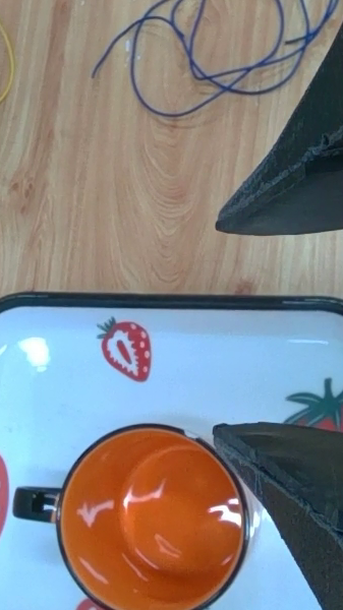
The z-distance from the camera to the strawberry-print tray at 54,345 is 16.4 inches.
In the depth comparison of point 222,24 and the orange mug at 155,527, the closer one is the orange mug at 155,527.
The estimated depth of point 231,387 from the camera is 15.2 inches.
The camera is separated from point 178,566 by 14.2 inches.
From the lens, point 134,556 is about 13.9 inches away.
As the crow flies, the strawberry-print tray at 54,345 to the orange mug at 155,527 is 5.1 inches.
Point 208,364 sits 15.4 inches from the camera.
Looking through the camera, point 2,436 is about 16.1 inches away.
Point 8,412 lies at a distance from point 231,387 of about 5.6 inches.
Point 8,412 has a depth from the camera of 16.3 inches.
